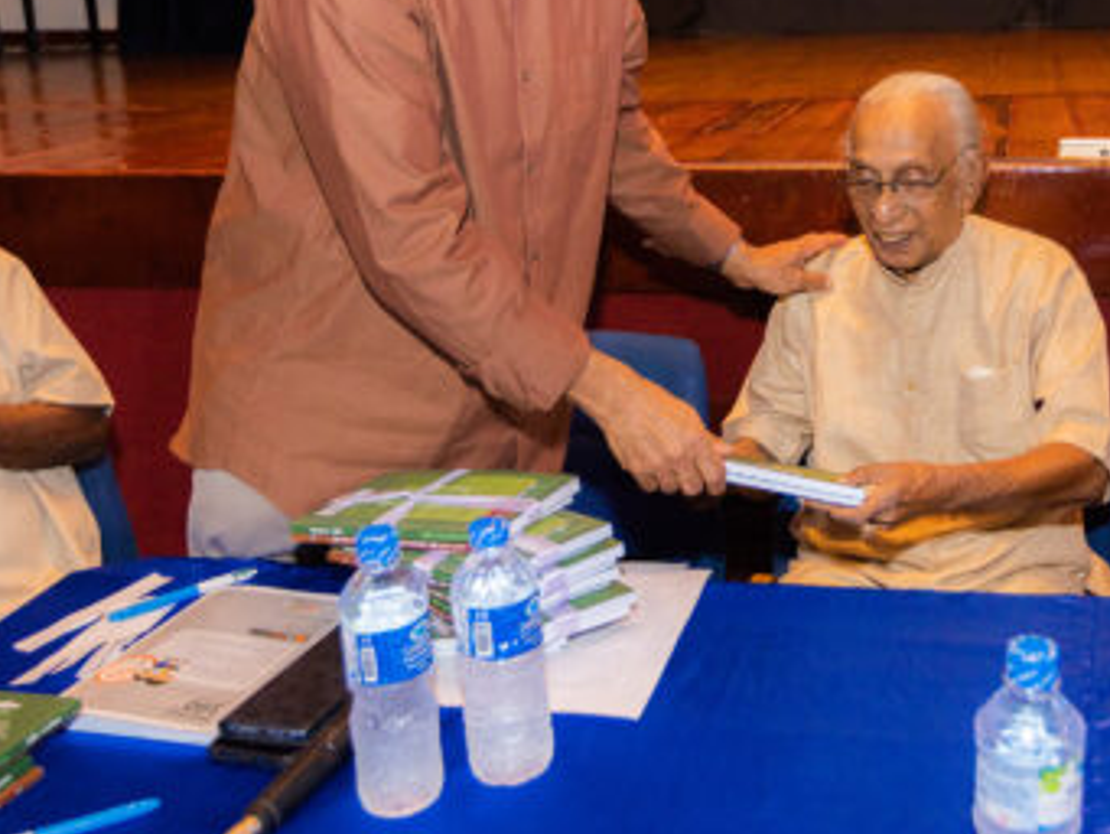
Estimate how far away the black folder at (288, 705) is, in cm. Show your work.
Edges: (211, 753), (341, 644)
True size across the line of sight ≈ 16.1 cm
Size in pixels = √((341 − 211)² + (753 − 644)²) = 170 px
Focal length ≈ 1410 px
Depth = focal length × true size ÷ size in pixels = 1410 × 16.1 ÷ 170 = 133.5 cm
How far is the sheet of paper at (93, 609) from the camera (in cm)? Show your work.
Edges: (17, 651), (166, 575)
True size across the line of sight ≈ 19.5 cm
Size in pixels = √((166 − 17)² + (651 − 575)²) = 167 px
Depth = focal length × true size ÷ size in pixels = 1410 × 19.5 ÷ 167 = 164.6 cm
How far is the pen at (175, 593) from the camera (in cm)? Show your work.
Edges: (108, 618), (258, 572)
True size across the line of sight ≈ 18.6 cm
Size in pixels = √((258 − 108)² + (618 − 572)²) = 157 px
Depth = focal length × true size ÷ size in pixels = 1410 × 18.6 ÷ 157 = 167.0 cm
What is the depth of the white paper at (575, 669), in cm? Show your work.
Edges: (439, 643), (670, 660)
True size across the line of sight ≈ 24.0 cm
Size in pixels = √((670 − 439)² + (660 − 643)²) = 232 px
Depth = focal length × true size ÷ size in pixels = 1410 × 24.0 ÷ 232 = 145.9 cm
